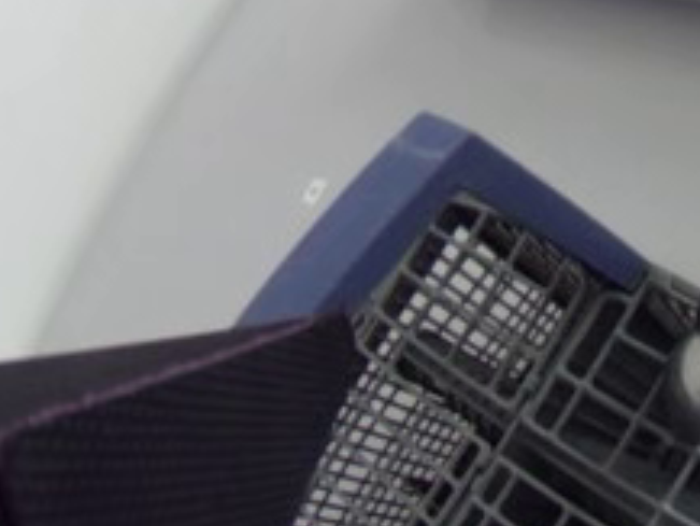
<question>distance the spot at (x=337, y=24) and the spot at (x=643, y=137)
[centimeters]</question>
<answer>About 30 centimeters</answer>
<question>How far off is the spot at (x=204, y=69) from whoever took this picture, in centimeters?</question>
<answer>About 68 centimeters</answer>
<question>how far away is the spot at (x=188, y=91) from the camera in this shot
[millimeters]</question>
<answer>About 679 millimeters</answer>
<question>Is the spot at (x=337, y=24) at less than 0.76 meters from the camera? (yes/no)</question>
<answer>Yes</answer>
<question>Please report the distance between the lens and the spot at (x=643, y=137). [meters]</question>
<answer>About 0.35 meters</answer>
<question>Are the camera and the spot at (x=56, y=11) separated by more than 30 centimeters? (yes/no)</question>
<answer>Yes</answer>
